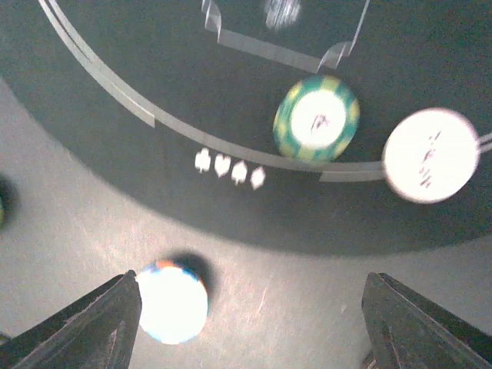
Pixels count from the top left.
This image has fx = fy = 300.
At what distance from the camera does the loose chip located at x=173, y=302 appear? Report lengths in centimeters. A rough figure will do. Approx. 16 centimeters.
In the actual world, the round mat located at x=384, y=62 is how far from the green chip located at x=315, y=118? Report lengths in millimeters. Approx. 53 millimeters.
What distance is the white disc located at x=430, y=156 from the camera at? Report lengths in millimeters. Approx. 159 millimeters.
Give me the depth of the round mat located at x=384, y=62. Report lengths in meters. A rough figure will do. Approx. 0.16 meters.
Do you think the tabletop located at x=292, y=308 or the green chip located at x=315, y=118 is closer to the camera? The green chip.
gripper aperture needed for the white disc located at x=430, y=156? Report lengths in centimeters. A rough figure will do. Approx. 5 centimeters.
